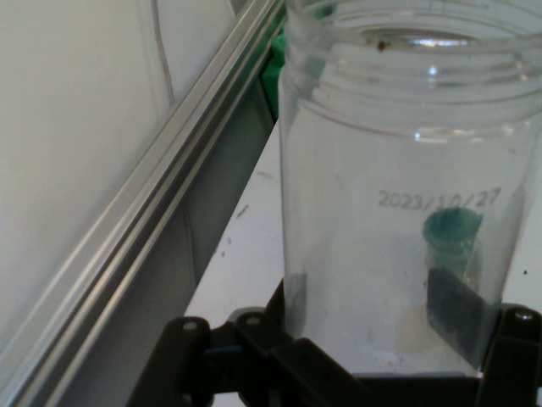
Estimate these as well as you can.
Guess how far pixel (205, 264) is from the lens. Approximately 85.6 cm
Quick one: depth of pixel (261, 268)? Approximately 46.0 cm
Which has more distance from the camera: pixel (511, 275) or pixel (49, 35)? Pixel (49, 35)
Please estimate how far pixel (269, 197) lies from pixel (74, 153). Approximately 25.3 cm
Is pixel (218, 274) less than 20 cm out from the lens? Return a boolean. False
